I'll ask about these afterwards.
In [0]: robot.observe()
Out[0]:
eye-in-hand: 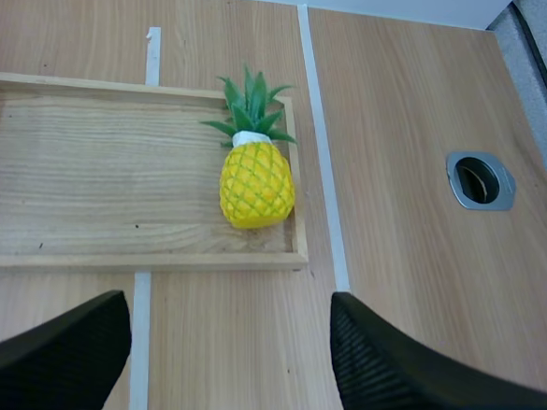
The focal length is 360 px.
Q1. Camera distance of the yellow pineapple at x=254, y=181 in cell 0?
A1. 25.7 centimeters.

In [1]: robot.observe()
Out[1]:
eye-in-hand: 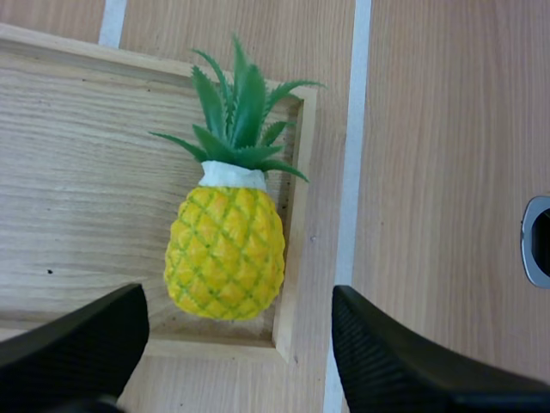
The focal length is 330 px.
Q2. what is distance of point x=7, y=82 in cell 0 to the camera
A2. 29.1 centimeters.

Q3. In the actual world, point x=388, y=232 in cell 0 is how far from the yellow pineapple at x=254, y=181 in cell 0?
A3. 15.3 centimeters.

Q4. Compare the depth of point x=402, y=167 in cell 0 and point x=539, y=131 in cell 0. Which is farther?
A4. Point x=539, y=131 in cell 0.

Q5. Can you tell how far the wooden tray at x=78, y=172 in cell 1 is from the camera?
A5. 18.6 centimeters.

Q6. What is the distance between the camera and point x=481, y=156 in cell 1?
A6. 24.4 centimeters.

